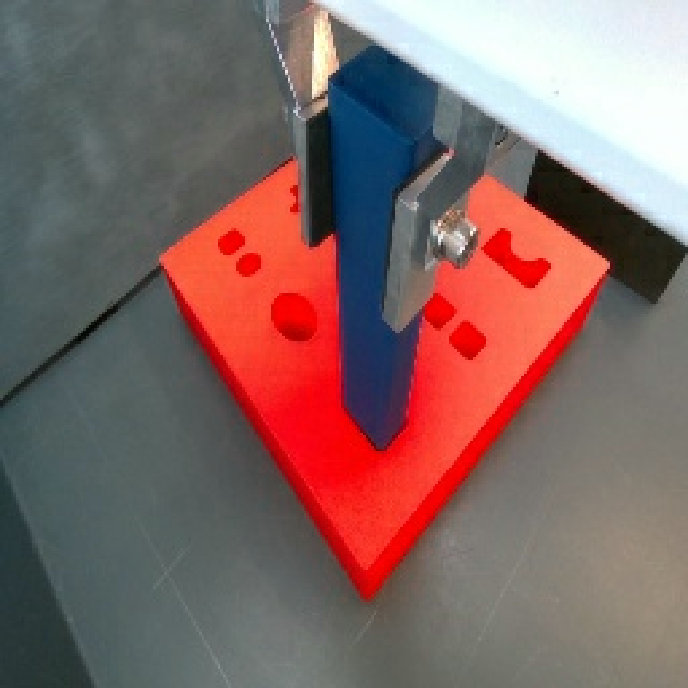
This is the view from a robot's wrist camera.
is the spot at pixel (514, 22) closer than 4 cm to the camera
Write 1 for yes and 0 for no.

0

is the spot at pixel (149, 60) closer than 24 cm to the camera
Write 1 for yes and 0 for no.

0

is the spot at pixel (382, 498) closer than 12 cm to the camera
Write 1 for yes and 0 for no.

0

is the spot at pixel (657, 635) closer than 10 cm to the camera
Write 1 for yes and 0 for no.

0

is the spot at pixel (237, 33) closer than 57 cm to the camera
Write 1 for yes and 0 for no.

1

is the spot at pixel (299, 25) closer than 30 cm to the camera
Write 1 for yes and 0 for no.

1

